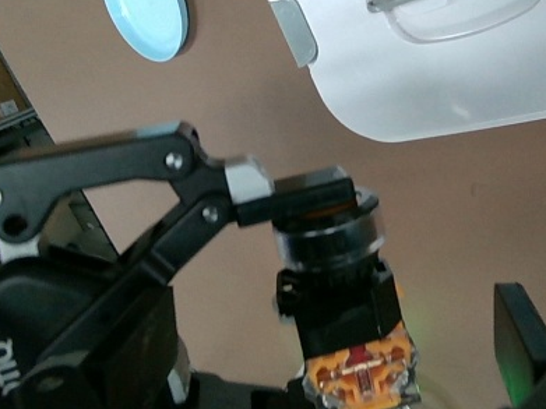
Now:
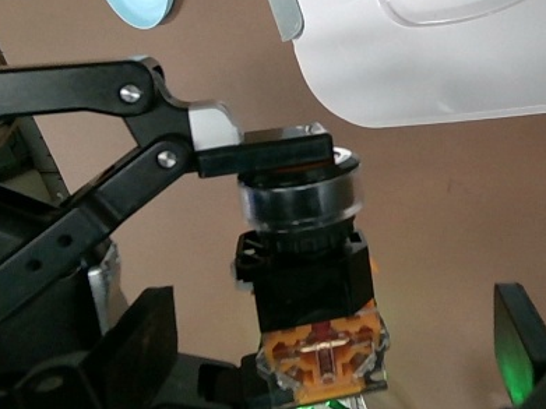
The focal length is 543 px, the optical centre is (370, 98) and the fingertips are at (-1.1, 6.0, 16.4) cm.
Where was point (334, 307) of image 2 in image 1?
[367, 332]
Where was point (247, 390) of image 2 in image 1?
out of view
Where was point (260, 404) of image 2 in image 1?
out of view
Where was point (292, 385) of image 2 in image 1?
[336, 404]
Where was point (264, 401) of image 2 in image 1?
out of view
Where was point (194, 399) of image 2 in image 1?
out of view
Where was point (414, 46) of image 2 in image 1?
[425, 62]
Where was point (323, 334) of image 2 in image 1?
[359, 356]
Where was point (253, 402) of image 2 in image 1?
out of view
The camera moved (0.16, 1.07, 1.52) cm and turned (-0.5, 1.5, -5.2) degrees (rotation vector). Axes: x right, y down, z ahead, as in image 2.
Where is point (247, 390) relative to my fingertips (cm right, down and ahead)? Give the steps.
In image 1: out of view, so can't triangulate
Depth ≈ 16.4 cm
Right of the camera = (x − centre x) × depth ÷ focal length = (247 − 370) × 16.4 ÷ 543 = -3.7 cm
Down from the camera = (y − centre y) × depth ÷ focal length = (390 − 98) × 16.4 ÷ 543 = 8.8 cm
From the fingertips = (right, down, depth) − fingertips = (-3.7, 8.8, 16.4) − (-1.1, 6.0, 16.4) = (-2.6, 2.8, 0.0) cm
Is that point where the fingertips would close? no
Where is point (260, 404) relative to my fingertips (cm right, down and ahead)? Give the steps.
In image 1: out of view, so can't triangulate
Depth ≈ 16.0 cm
Right of the camera = (x − centre x) × depth ÷ focal length = (260 − 370) × 16.0 ÷ 543 = -3.2 cm
Down from the camera = (y − centre y) × depth ÷ focal length = (404 − 98) × 16.0 ÷ 543 = 9.0 cm
From the fingertips = (right, down, depth) − fingertips = (-3.2, 9.0, 16.0) − (-1.1, 6.0, 16.4) = (-2.1, 3.0, -0.4) cm
Is that point where the fingertips would close? no
